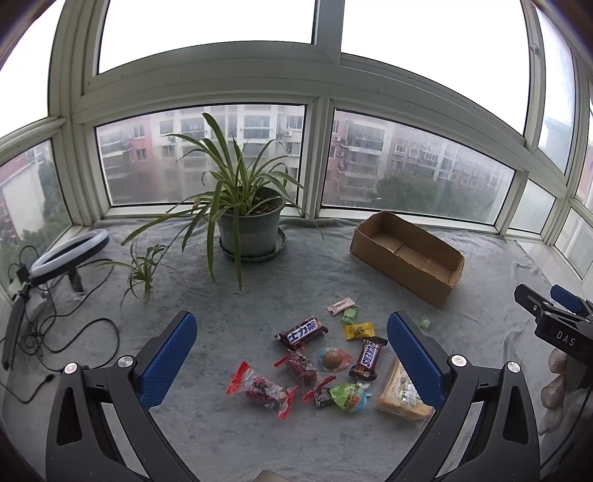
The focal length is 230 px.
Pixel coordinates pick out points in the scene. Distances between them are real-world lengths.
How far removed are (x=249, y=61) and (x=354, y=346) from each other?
578 mm

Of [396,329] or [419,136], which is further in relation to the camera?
[419,136]

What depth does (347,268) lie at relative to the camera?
479 millimetres

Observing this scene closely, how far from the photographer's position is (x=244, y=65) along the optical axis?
361mm

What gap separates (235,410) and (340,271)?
1.090 feet

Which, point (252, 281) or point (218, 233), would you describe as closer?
point (252, 281)

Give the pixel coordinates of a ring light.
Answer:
[69, 251]

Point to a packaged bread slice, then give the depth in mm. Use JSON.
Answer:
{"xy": [401, 395], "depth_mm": 227}

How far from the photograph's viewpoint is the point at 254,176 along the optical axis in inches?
16.21

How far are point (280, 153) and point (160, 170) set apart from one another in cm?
34.5

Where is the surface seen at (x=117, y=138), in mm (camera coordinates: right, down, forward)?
(-509, -315, 462)

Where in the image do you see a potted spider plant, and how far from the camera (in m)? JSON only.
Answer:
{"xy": [248, 222], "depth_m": 0.404}

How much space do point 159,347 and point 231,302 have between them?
12.44 inches

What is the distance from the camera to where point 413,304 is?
399mm

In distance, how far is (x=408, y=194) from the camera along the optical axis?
637mm

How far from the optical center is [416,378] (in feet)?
0.242

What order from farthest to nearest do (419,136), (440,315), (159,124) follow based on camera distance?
(419,136) > (159,124) > (440,315)

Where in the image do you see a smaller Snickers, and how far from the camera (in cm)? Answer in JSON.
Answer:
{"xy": [368, 359], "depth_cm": 28.9}

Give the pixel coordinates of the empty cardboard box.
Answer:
(408, 255)

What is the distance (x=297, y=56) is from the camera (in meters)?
0.357

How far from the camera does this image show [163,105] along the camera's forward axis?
41.2 centimetres

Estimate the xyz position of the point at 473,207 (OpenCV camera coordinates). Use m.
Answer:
(0.704, -0.150, 0.668)

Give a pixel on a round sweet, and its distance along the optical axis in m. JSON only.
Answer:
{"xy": [333, 359], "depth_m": 0.294}
